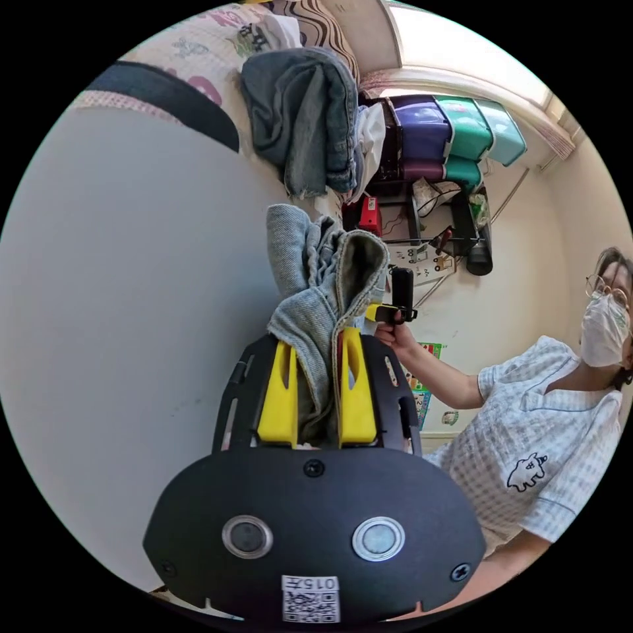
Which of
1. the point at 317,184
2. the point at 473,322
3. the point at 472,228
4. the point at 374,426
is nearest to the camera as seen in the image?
the point at 374,426

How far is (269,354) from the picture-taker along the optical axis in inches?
3.67

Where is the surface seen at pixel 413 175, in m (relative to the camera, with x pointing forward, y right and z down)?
(1.137, 0.784, -1.240)

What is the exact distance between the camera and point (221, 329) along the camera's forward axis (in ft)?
0.599

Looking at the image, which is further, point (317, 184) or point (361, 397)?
point (317, 184)

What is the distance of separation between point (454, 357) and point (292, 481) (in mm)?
2135

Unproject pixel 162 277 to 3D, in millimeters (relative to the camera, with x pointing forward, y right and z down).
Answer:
(117, -130, -37)

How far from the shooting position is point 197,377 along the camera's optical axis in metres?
0.153

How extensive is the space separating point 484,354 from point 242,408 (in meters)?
2.283

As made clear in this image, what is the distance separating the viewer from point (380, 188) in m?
1.344

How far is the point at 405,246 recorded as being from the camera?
1382mm

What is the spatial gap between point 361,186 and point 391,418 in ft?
2.731

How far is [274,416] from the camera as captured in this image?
67mm

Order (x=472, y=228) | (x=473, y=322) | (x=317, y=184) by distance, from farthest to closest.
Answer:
(x=473, y=322), (x=472, y=228), (x=317, y=184)

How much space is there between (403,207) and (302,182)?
1785 millimetres

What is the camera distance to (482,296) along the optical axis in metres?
1.423

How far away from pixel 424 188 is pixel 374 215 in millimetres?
522

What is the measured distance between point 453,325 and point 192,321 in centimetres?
205.7

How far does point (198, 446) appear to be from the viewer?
0.143 meters

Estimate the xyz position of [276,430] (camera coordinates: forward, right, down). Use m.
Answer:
(0.062, -0.016, 0.041)

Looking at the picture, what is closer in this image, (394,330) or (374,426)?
(374,426)

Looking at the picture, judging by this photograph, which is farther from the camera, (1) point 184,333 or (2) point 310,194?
(2) point 310,194

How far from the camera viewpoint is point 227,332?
19.1cm
